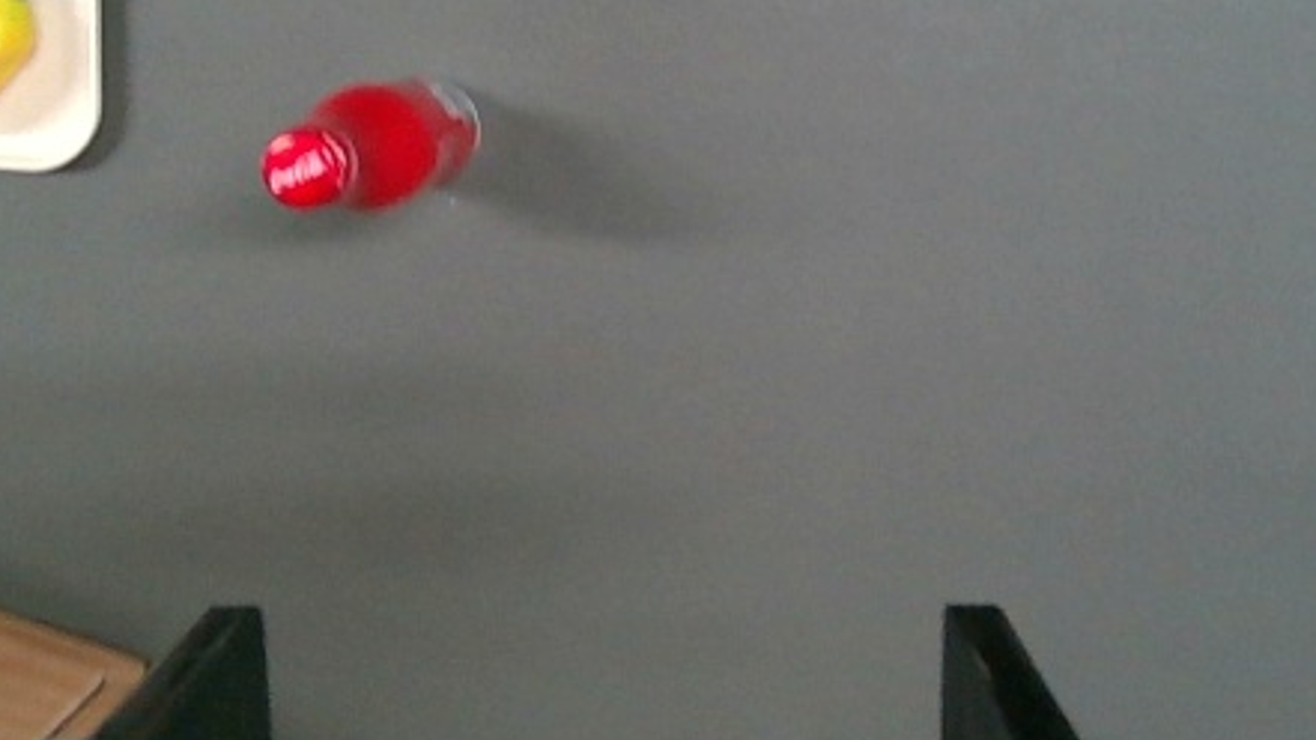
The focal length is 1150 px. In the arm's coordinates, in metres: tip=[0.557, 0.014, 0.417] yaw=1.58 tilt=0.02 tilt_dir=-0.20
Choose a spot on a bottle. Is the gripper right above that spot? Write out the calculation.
Bottle: at (368, 144)
Where the gripper would land: (653, 212)
Offset right in the image ≈ -0.100 m
Offset up in the image ≈ 0.047 m
Image right, in the arm's axes = (cos(yaw), sin(yaw)) = (cos(1.58), sin(1.58)) = (-0.009, 1.000)
Image up, in the arm's axes = (-sin(yaw), cos(yaw)) = (-1.000, -0.009)
Move = offset right * image right + offset up * image up = -0.100 * (-0.009, 1.000) + 0.047 * (-1.000, -0.009) = (-0.046, -0.100) m
New position = tip + move = (0.557, 0.014) + (-0.046, -0.100) = (0.511, -0.086) m
Length of the move = sqrt((-0.046)^2 + (-0.100)^2) = 0.110 m
Lined up (within 0.02 m)? 0.110 >= 0.02, so no
